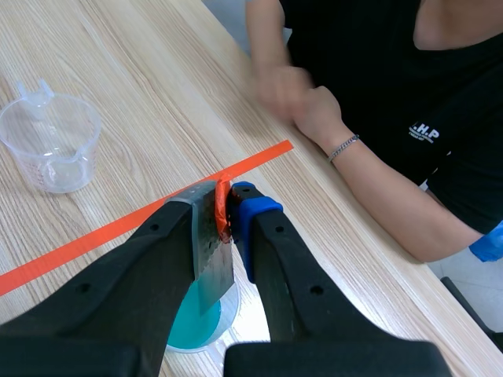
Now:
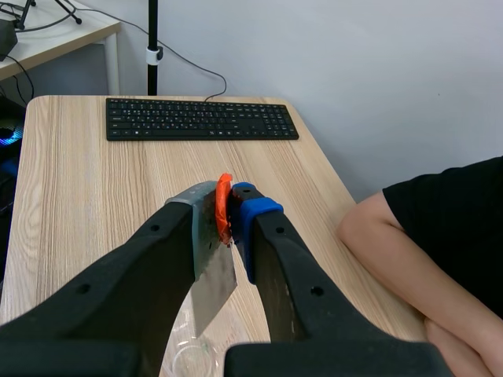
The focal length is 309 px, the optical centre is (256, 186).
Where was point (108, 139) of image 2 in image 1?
out of view
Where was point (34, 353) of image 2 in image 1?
on the gripper
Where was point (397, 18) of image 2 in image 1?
out of view
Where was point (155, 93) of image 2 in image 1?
out of view
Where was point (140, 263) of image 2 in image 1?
on the gripper
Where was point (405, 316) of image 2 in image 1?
[274, 112]
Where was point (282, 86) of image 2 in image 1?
out of view
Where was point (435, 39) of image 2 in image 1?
out of view
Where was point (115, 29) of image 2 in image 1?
out of view
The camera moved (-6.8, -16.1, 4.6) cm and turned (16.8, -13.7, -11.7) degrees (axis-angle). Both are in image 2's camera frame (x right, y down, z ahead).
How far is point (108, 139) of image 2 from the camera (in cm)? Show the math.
In image 1: out of view, so can't triangulate
Depth ~ 57.3 cm
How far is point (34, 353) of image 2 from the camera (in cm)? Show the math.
In image 1: it moves with the camera, so can't triangulate
Depth ~ 4.3 cm
